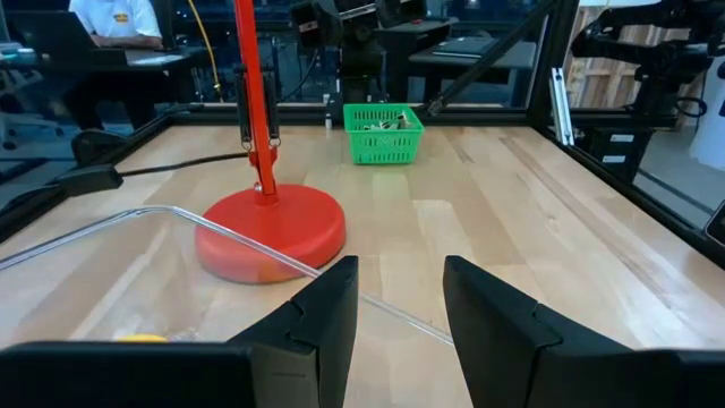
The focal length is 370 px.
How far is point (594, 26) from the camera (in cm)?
89.6
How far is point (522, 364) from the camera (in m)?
0.062
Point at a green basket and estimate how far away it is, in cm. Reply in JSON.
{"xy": [381, 146], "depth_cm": 54.5}
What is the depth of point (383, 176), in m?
0.531
